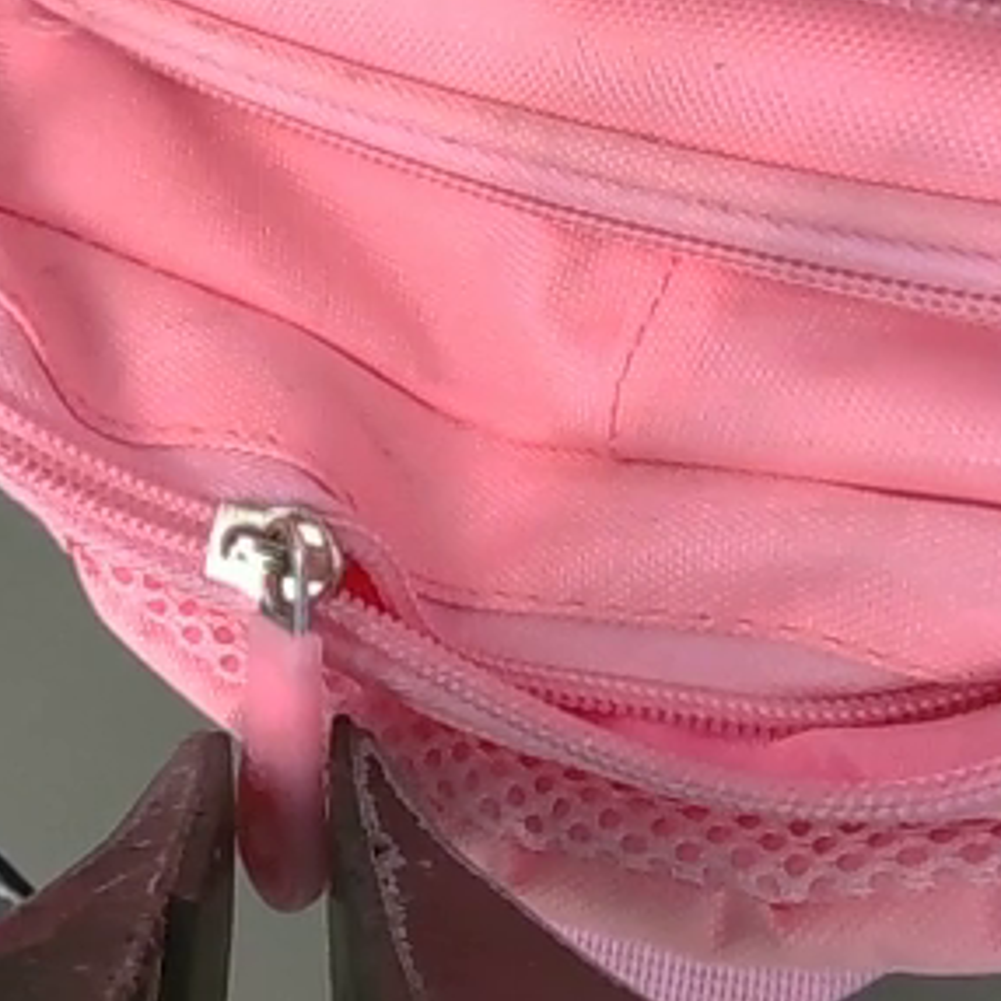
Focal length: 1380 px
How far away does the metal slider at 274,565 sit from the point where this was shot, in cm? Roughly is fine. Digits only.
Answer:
13
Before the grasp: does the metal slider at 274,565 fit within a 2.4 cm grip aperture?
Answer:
yes
